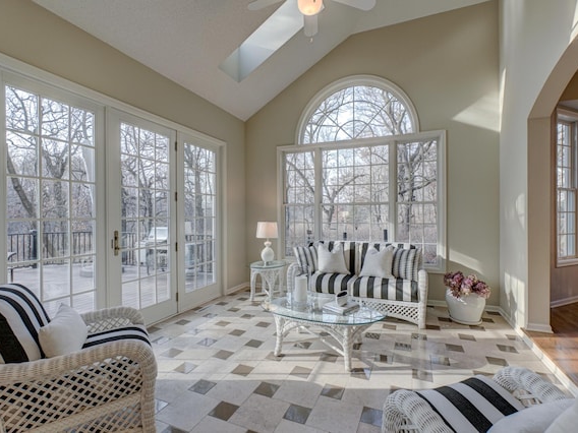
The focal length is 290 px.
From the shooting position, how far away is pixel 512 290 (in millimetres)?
3328

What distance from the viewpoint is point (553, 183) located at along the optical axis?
11.9 ft

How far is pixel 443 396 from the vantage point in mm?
1248

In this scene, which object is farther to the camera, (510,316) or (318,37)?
(318,37)

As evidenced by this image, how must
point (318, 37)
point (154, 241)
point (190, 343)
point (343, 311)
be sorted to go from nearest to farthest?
point (343, 311)
point (190, 343)
point (154, 241)
point (318, 37)

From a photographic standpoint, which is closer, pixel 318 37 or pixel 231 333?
pixel 231 333

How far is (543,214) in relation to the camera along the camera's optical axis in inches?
112

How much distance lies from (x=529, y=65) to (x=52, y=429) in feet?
14.8

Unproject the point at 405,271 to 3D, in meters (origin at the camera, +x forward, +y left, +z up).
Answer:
(3.58, -1.44, -0.68)

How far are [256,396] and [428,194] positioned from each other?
11.4ft

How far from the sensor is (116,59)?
304cm

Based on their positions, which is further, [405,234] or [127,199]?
[405,234]

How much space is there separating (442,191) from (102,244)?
4.17 m

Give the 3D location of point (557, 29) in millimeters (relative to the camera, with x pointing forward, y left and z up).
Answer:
(2306, -2174, 1512)

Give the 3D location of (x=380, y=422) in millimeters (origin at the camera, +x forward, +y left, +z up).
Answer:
(1775, -559, -1257)

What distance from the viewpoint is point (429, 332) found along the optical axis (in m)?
3.13

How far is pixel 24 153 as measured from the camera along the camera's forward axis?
7.86 feet

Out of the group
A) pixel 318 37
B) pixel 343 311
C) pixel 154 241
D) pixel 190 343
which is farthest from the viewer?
pixel 318 37

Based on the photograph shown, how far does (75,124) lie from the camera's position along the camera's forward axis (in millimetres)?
2763

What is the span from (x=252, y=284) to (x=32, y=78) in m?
3.24

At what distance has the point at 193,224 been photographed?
4143 mm

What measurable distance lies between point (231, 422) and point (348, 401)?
0.77m

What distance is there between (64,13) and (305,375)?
3601mm
